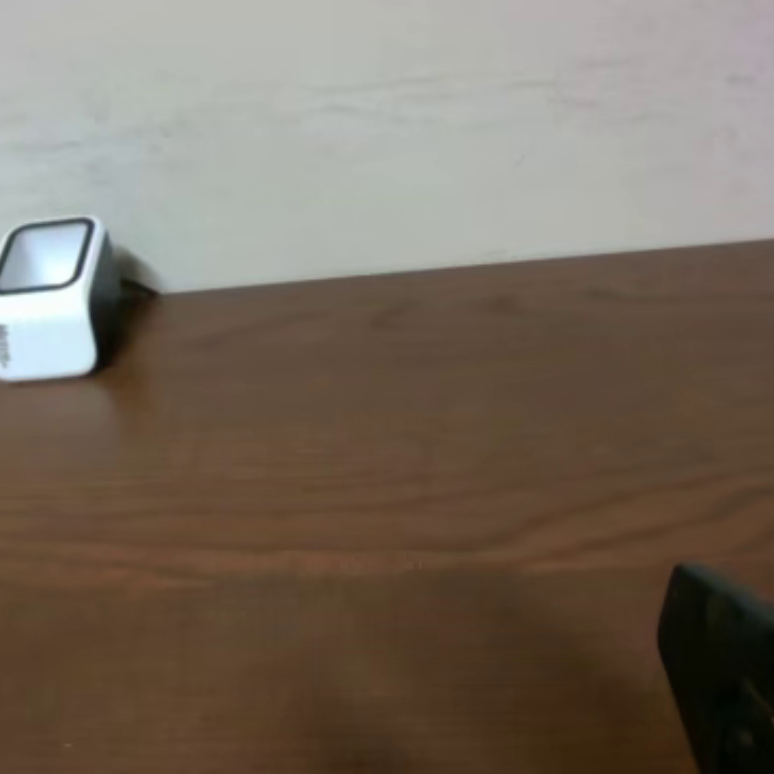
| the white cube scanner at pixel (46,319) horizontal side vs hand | Left. |
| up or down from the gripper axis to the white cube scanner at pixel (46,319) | Down. |
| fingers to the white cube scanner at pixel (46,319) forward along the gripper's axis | 377 mm. |
